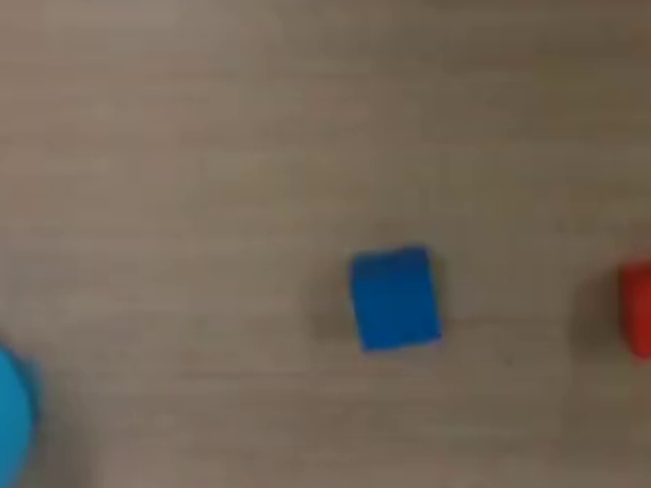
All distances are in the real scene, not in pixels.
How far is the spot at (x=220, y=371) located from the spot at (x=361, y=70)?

4 in

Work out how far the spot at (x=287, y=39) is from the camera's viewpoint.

16 in

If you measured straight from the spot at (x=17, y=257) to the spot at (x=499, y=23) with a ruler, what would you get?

7 in

